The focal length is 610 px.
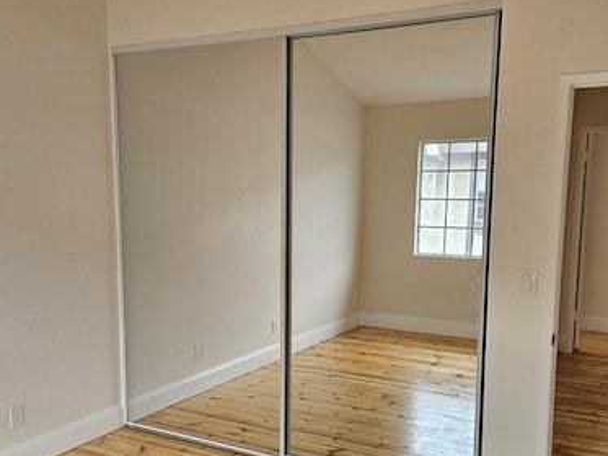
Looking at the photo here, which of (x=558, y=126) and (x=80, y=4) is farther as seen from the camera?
(x=80, y=4)

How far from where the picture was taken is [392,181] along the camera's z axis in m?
3.60

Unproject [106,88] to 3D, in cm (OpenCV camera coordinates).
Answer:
(-125, -87, 393)

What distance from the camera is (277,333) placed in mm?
3707

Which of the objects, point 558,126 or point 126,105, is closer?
point 558,126

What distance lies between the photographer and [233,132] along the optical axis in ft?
13.0

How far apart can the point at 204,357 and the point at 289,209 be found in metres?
1.27

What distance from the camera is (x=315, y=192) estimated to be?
3734mm

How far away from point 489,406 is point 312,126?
1885 mm

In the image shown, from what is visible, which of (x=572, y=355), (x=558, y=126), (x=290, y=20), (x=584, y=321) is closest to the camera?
(x=558, y=126)

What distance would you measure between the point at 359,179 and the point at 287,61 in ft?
2.61

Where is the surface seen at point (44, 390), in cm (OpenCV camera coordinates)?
(-153, 96, 350)

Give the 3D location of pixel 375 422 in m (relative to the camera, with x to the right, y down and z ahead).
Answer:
(0.45, 1.24, 3.77)

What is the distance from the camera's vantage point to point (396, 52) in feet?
11.0

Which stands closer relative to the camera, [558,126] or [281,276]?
[558,126]

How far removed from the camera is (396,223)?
358 cm

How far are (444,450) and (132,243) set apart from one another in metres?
2.35

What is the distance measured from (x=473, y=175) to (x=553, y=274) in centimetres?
66

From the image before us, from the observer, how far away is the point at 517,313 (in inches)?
113

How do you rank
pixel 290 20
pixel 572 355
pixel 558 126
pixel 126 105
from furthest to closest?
1. pixel 572 355
2. pixel 126 105
3. pixel 290 20
4. pixel 558 126

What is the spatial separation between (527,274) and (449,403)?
1.03 meters

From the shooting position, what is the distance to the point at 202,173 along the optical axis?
4.07 meters

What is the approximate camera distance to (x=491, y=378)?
2.93m
